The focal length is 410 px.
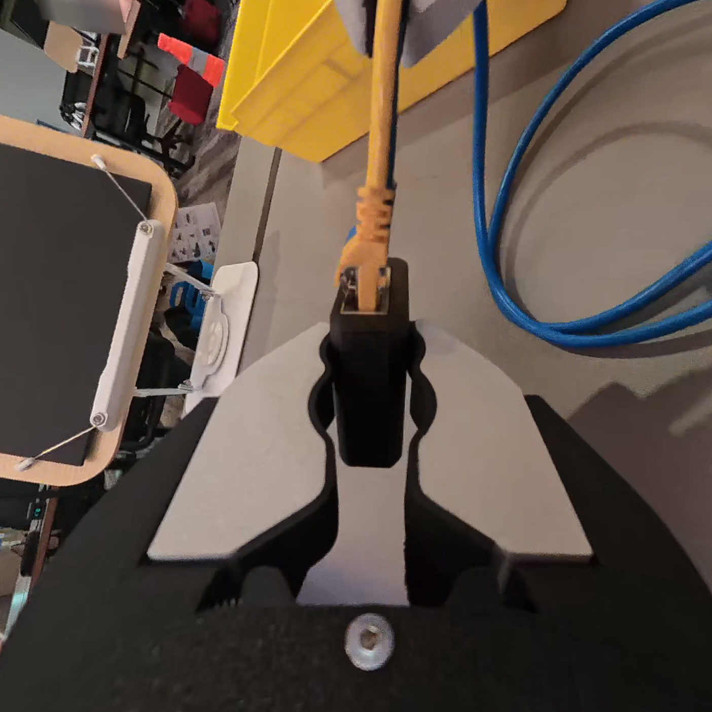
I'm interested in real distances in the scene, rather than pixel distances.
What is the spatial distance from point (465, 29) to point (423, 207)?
0.345ft

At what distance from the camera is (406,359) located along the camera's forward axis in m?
0.115

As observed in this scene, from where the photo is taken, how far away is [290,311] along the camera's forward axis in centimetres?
42.8

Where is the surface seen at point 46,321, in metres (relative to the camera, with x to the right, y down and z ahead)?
(-0.294, -0.034, 0.411)

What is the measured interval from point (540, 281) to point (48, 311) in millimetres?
440

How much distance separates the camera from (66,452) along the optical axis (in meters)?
0.411

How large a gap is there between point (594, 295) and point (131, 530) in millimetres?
200

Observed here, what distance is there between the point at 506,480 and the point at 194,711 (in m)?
0.055

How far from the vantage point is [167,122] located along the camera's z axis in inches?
194.49

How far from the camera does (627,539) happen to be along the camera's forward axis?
6.2cm

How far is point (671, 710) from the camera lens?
0.042m

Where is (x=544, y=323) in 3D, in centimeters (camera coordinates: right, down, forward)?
(9.4, -1.7, 19.6)

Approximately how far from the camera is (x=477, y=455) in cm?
7.8

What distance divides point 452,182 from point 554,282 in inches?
4.45

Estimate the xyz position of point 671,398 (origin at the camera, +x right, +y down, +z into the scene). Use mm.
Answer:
(127, 17, 156)

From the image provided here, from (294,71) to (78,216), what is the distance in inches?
10.35

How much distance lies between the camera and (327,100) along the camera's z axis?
32.7 centimetres

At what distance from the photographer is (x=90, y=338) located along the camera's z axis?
41.3 cm
